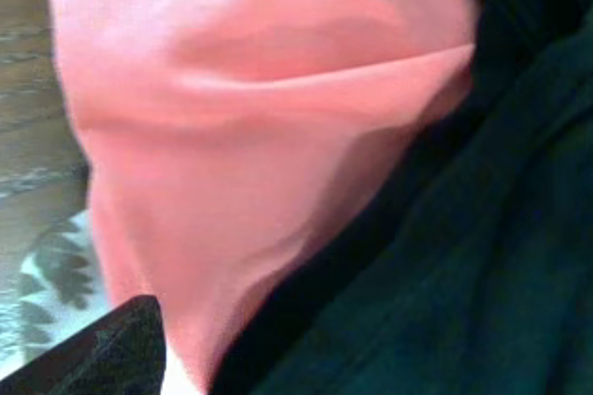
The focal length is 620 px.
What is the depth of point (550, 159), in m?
0.117
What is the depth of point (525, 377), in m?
0.120
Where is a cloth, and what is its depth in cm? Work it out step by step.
Position in the image: (267, 16)
Opposite edges: (65, 88), (465, 88)
Size in pixels = 465 − 65 = 400 px
Actual size ≈ 7.2 cm
Depth = focal length × actual size / size in pixels = 620 × 7.2 / 400 = 11.2 cm
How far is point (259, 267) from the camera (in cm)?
10.8
